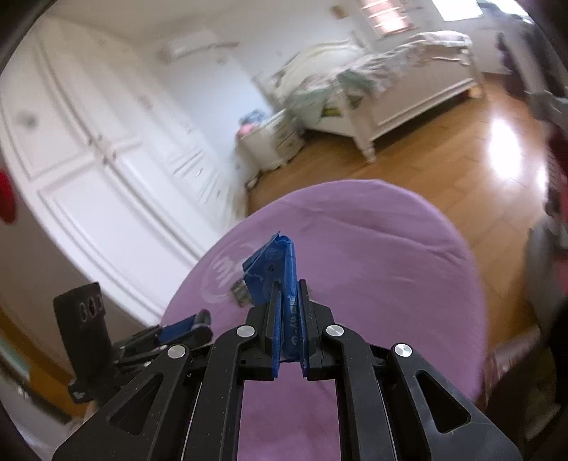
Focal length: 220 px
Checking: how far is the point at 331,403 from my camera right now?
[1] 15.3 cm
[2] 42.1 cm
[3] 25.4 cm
1
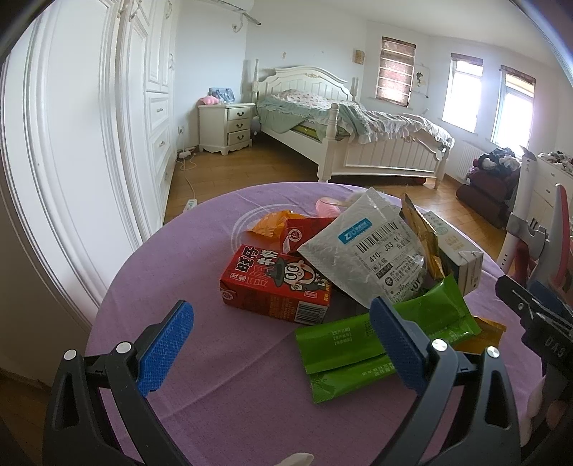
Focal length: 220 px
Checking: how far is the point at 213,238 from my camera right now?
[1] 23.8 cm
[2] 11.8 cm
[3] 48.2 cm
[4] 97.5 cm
1
